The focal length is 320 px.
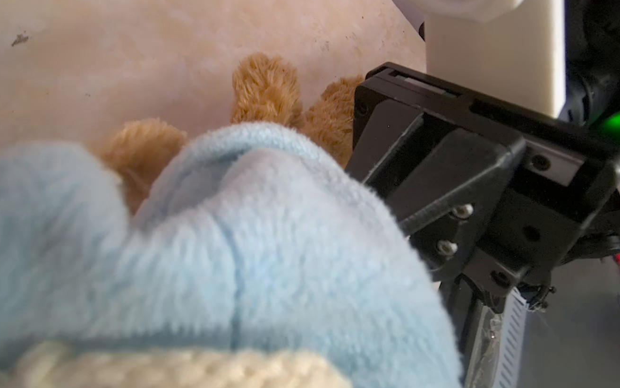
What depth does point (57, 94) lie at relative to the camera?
21.6 centimetres

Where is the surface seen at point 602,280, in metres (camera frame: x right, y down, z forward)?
(0.516, 0.143, 0.628)

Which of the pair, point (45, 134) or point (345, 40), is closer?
point (45, 134)

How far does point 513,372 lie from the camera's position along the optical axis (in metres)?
0.394

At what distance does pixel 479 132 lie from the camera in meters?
0.120

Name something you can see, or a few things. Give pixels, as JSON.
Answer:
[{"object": "shirt", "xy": [187, 281]}]

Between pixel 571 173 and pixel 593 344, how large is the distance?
56.2cm

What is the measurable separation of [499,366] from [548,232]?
322 millimetres

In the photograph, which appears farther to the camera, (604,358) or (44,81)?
(604,358)

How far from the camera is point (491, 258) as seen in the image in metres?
0.144

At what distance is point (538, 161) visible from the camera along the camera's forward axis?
125 mm

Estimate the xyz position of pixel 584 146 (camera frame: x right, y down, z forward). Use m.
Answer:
(0.092, -0.015, 0.117)

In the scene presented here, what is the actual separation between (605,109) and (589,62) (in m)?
0.040

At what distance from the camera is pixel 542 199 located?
0.130 metres

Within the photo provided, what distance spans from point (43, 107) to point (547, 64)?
0.288 metres

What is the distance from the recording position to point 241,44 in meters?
0.342

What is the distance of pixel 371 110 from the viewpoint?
0.149 metres

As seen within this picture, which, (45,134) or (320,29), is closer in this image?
(45,134)
